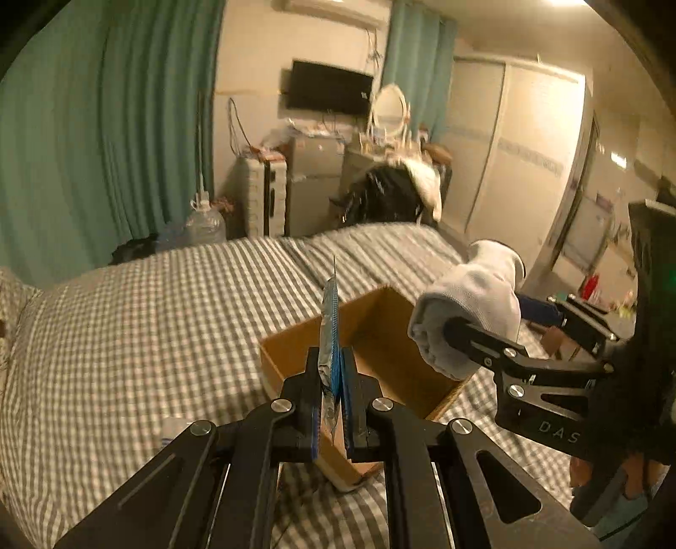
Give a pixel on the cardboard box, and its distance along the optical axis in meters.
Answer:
(372, 338), 0.441 meters

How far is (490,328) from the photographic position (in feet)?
0.414

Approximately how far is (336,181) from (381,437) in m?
2.007

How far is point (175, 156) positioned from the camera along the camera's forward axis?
158.1 cm

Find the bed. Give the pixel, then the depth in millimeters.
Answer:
(140, 321), 379 millimeters

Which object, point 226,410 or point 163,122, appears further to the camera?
point 163,122

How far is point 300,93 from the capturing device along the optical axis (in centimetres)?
158.7

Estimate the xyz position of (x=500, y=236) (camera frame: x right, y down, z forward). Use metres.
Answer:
(1.579, -0.488, 1.971)

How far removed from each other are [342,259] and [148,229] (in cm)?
196.8

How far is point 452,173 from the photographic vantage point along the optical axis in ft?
7.508

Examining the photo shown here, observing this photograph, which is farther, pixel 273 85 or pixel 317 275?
pixel 273 85

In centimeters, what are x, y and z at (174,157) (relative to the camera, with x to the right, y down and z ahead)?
(-119.0, -102.1, 157.0)

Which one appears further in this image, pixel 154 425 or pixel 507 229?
pixel 507 229

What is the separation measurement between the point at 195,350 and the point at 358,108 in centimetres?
225.2

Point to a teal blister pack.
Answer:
(331,334)

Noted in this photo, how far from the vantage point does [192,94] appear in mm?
1327

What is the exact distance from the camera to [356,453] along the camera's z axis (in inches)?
2.57

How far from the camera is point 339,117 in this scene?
1858 mm

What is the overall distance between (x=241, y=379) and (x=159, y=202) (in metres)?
2.010

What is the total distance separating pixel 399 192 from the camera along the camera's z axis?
1.208 m
